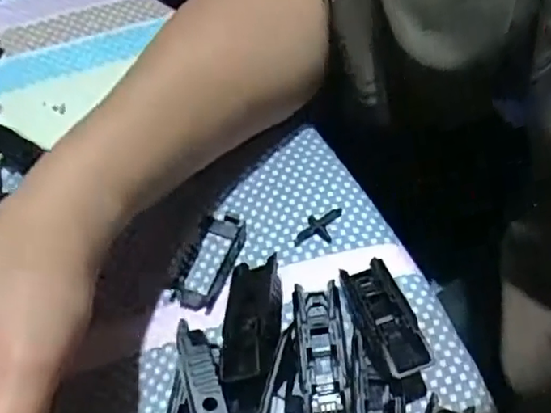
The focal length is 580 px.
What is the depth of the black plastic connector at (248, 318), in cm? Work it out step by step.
Edges: (271, 255), (262, 376)
Real size: about 5.5 cm
Apparent size = sqrt((271 - 262)^2 + (376 - 255)^2) = 121 px
Distance from the camera = focal length * real size / apparent size = 580 * 5.5 / 121 = 26.4 cm
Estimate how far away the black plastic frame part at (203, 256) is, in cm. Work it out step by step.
Edges: (230, 214), (185, 308)
Real size: about 5.1 cm
Apparent size = sqrt((230 - 185)^2 + (308 - 214)^2) = 104 px
Distance from the camera = focal length * real size / apparent size = 580 * 5.1 / 104 = 28.4 cm
